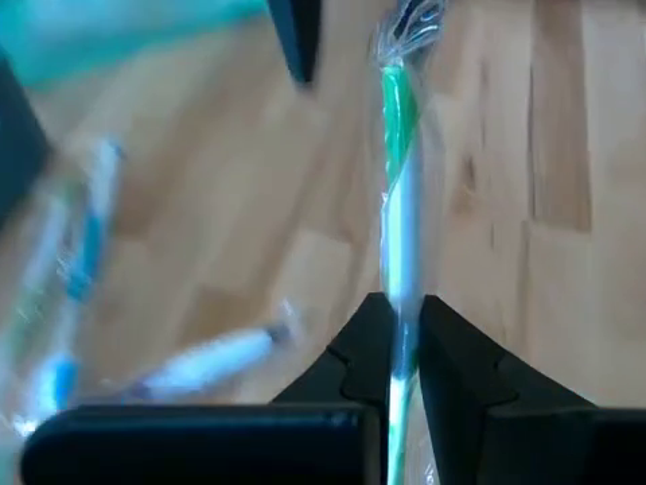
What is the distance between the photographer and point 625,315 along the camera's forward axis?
0.750ft

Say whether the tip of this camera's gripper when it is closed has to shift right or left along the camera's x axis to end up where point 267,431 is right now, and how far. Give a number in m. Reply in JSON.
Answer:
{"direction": "left", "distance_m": 0.024}

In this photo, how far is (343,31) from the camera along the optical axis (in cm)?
37.7

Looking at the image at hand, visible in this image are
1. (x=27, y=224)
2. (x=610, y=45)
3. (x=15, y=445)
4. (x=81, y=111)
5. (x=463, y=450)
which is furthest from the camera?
(x=610, y=45)

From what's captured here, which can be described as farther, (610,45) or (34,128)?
(610,45)

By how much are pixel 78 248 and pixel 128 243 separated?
2.6cm

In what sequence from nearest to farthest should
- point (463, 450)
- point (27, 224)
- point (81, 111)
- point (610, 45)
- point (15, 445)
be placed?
point (463, 450) → point (15, 445) → point (27, 224) → point (81, 111) → point (610, 45)

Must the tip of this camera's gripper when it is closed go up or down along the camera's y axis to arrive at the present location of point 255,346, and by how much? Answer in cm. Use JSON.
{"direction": "down", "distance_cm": 3.4}

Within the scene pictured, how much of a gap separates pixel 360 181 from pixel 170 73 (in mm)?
183

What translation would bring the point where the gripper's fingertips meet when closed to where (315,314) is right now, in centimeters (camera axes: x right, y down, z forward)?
(-2.3, 1.9, 13.1)

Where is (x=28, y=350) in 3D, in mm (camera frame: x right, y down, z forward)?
(-149, 55, 233)

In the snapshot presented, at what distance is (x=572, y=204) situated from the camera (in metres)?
0.27

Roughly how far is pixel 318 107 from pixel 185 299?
171 millimetres

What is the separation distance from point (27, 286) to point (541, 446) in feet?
0.91

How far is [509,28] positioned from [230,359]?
0.36 m

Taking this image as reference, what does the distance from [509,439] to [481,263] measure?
21.4 cm

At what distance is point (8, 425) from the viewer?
0.683ft

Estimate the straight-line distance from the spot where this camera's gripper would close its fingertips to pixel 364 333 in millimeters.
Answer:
29

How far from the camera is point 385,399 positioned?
61mm

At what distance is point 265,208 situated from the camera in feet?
0.92

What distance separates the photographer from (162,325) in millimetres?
240

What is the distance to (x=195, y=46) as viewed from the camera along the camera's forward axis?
14.58 inches

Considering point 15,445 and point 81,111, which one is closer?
point 15,445

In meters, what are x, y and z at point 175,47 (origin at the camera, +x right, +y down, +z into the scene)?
(-0.120, -0.160, 0.370)

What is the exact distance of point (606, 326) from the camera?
226mm

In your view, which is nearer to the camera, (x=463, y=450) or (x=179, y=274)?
(x=463, y=450)

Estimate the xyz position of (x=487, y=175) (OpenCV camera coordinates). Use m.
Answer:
(0.111, -0.045, 0.286)
